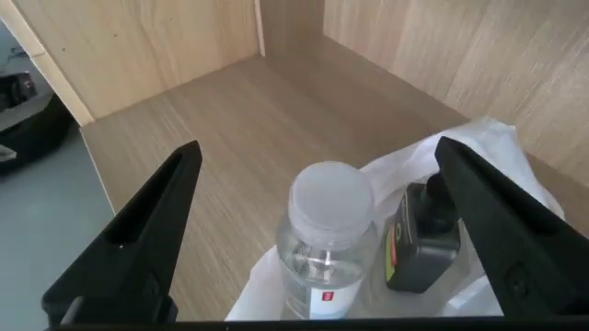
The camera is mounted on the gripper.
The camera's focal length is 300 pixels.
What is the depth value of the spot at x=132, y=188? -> 0.338 m
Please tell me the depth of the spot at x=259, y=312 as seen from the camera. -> 0.234 m
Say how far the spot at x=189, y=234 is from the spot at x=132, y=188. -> 0.101 m
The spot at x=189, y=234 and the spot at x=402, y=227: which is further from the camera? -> The spot at x=189, y=234
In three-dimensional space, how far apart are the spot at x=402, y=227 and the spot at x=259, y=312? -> 0.135 m
